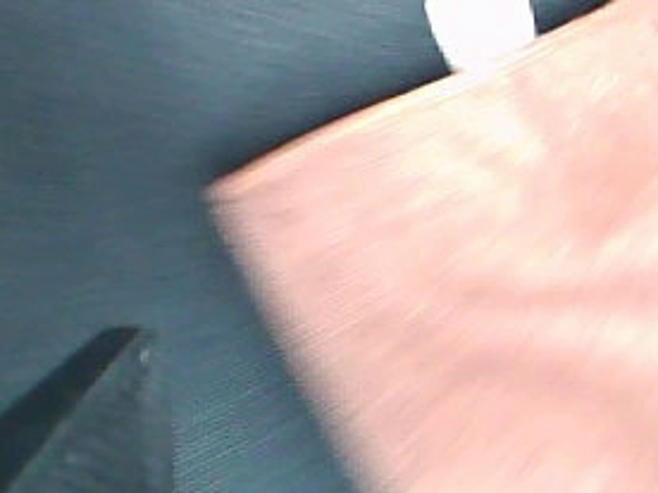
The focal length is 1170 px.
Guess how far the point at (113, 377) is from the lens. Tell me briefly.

Looks like 10.6 cm.

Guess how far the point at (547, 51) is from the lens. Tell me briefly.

Looks like 34.7 cm.

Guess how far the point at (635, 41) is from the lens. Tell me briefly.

Looks like 35.4 cm.

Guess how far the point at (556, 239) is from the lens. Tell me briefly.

Looks like 34.2 cm.

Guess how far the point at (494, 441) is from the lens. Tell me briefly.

Looks like 33.1 cm.

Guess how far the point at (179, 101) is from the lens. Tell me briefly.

Looks like 32.2 cm.

